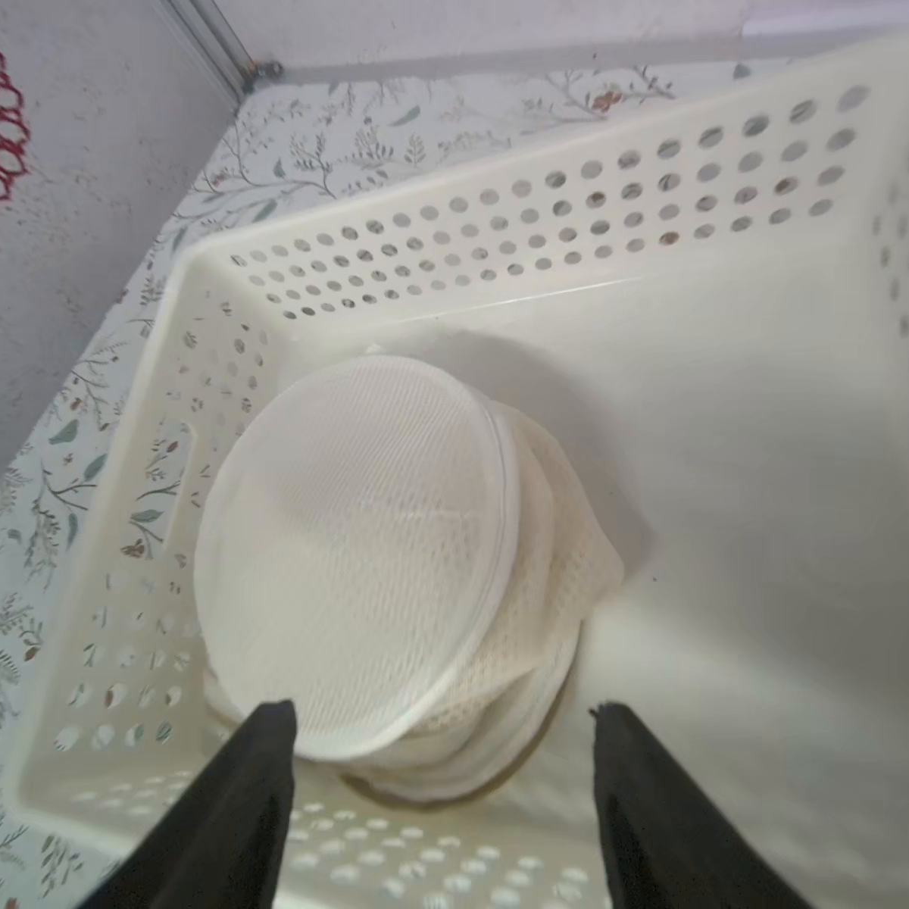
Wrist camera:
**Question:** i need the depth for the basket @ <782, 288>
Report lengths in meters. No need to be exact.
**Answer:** 0.23 m

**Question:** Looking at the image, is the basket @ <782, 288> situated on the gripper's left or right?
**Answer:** Right

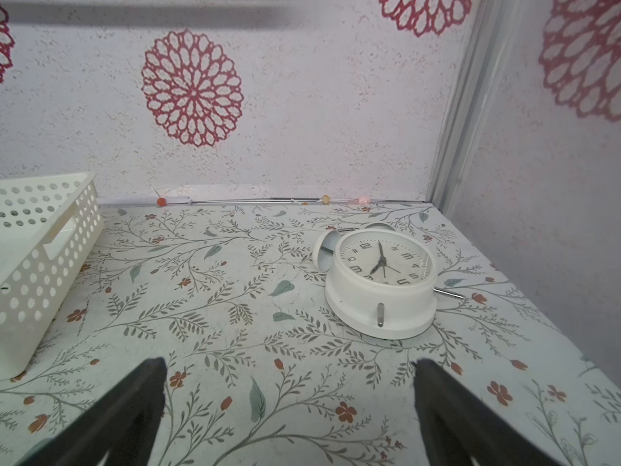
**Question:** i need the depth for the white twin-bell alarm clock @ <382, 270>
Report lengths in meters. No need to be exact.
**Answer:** 0.27 m

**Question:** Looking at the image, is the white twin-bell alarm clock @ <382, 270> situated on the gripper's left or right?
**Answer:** Right

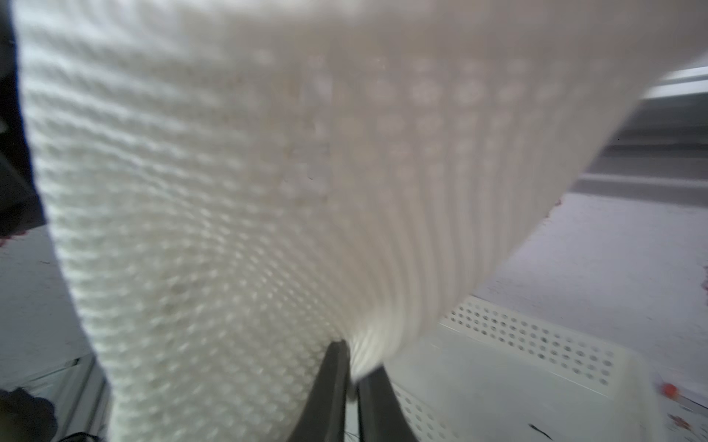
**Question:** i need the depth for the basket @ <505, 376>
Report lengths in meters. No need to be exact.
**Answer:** 0.41 m

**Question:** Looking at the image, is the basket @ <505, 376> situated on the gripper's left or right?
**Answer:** Right

